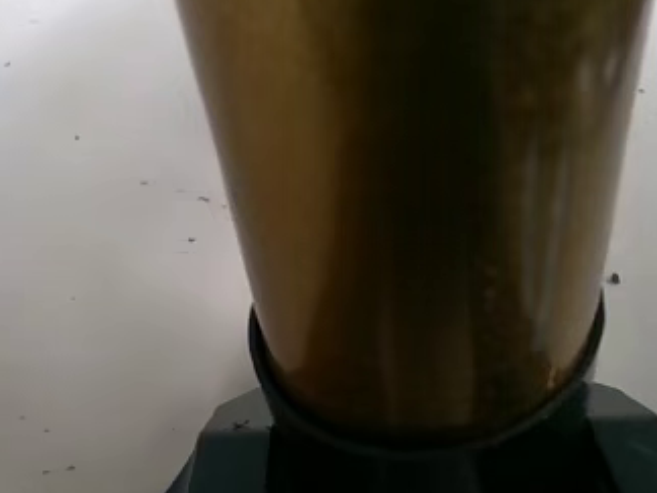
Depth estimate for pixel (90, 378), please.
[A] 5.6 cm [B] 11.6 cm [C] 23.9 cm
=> B
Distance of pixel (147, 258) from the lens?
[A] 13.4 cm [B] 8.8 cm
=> A
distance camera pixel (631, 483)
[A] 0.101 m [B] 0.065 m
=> B
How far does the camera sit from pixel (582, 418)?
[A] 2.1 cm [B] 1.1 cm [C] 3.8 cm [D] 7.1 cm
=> D
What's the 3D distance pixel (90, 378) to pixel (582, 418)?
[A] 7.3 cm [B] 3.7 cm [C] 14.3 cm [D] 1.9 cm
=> A
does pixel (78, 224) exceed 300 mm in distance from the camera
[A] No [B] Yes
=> A
